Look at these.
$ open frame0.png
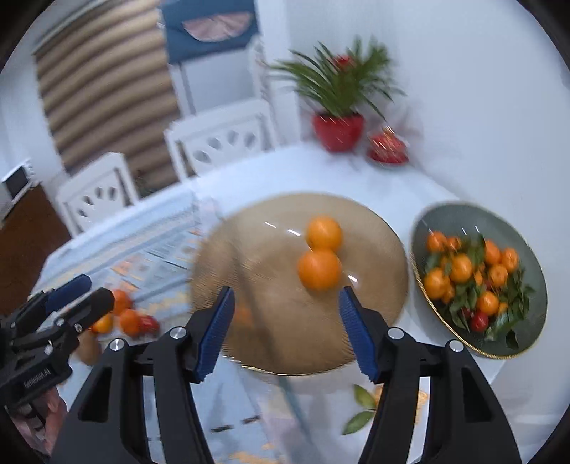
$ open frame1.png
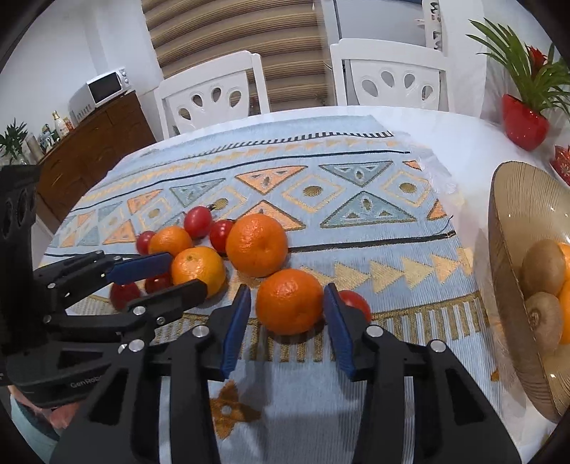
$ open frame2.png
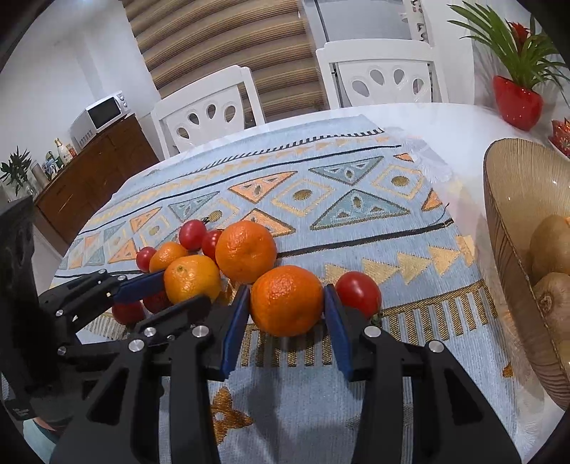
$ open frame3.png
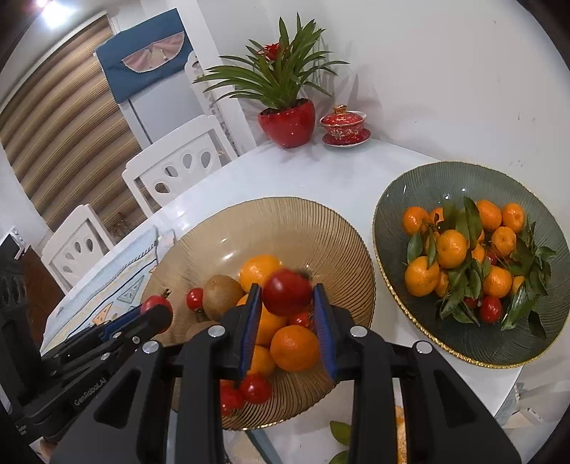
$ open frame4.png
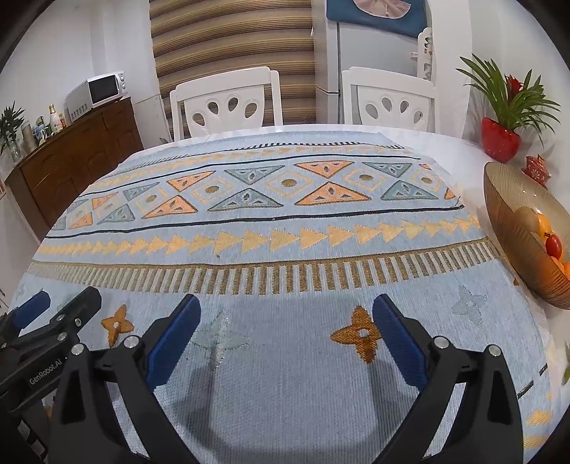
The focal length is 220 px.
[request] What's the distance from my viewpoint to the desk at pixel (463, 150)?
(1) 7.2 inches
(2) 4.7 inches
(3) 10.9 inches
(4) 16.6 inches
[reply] 4
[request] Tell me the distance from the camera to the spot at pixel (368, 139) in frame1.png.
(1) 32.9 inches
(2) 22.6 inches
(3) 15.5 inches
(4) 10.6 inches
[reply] 4
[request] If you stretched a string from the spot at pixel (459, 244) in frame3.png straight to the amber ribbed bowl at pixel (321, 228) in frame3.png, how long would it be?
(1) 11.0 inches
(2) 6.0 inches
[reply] 2
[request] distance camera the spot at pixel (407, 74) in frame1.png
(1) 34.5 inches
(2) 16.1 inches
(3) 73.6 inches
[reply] 2
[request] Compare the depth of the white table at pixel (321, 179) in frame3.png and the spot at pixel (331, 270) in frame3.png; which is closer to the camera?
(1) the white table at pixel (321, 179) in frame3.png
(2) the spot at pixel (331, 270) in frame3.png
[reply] 2
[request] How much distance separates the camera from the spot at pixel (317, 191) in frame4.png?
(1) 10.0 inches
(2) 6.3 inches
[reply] 1
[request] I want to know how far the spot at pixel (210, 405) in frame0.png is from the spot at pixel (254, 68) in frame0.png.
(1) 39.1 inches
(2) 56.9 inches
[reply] 1
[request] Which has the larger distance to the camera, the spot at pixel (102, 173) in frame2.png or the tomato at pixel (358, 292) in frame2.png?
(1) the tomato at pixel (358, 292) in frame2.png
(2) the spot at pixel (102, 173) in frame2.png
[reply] 2
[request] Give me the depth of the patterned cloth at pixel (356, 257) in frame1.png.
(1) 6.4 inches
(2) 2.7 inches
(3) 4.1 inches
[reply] 1
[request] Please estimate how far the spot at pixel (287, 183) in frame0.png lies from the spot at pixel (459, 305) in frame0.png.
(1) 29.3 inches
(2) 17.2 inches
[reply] 2
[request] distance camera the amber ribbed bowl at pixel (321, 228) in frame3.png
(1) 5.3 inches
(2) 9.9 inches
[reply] 2
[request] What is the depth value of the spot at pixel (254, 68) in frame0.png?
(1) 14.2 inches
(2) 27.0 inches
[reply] 2
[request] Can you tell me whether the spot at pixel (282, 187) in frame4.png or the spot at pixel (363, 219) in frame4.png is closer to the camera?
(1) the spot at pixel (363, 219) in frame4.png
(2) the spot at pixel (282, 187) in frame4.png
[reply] 1
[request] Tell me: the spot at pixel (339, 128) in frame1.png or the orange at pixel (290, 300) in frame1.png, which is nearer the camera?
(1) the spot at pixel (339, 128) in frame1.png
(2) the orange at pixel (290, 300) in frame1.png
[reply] 2
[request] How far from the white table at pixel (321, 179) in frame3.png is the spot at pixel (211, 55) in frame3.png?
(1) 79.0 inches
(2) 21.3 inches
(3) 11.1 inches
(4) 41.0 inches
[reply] 2
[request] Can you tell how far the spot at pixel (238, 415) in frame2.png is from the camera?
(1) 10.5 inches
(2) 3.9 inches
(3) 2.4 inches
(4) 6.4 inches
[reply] 2
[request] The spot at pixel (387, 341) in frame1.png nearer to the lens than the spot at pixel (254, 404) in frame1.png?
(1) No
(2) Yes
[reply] 2
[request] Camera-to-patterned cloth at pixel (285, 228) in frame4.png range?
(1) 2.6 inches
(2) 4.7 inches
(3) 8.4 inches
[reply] 3
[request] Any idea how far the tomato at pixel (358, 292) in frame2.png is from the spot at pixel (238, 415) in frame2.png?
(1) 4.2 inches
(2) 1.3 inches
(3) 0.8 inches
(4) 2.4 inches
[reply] 1
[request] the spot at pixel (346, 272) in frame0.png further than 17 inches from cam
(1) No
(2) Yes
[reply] 1
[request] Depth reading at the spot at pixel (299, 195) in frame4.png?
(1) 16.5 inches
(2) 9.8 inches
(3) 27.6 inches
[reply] 2
